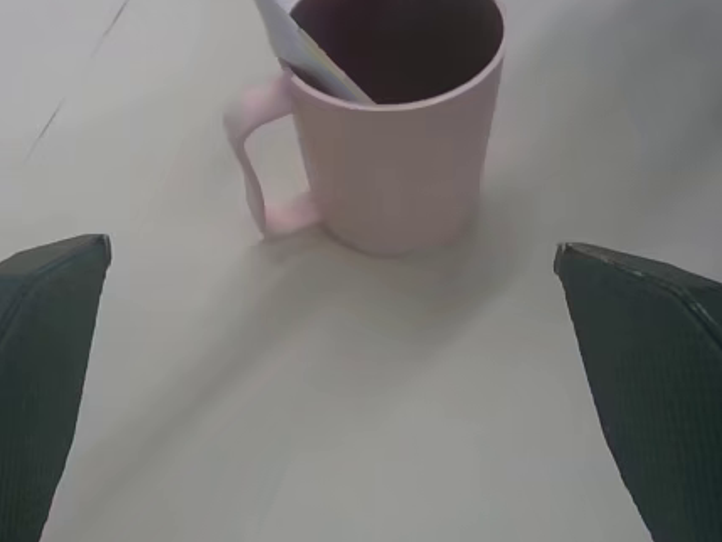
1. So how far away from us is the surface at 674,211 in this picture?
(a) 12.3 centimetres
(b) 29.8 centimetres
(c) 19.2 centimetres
b
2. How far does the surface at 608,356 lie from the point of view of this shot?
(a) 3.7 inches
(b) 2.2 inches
a
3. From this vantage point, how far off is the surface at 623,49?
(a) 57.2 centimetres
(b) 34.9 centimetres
b
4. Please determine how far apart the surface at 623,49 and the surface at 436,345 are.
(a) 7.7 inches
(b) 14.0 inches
a
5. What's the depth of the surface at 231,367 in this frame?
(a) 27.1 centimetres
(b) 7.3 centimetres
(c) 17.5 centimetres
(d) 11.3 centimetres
a
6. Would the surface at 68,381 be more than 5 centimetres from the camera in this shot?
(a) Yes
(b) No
a
